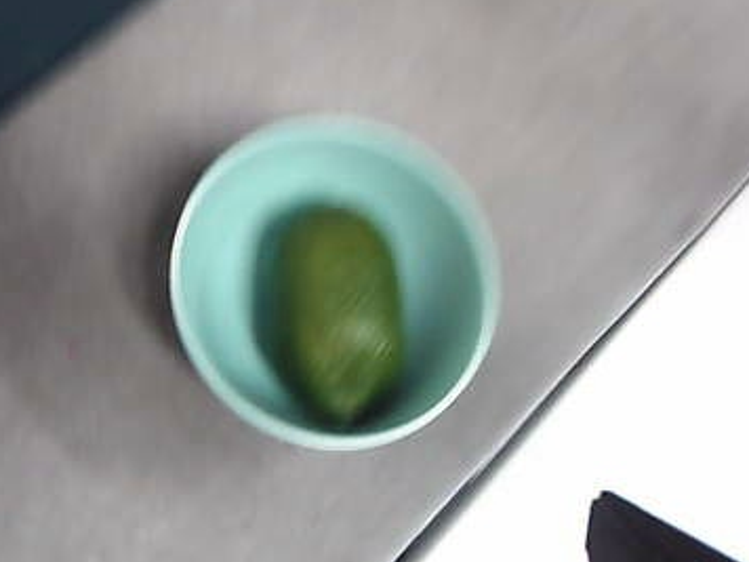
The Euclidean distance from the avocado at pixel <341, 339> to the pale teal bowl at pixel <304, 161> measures 7.5 cm.
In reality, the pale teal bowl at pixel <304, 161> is 12.0 cm wide.
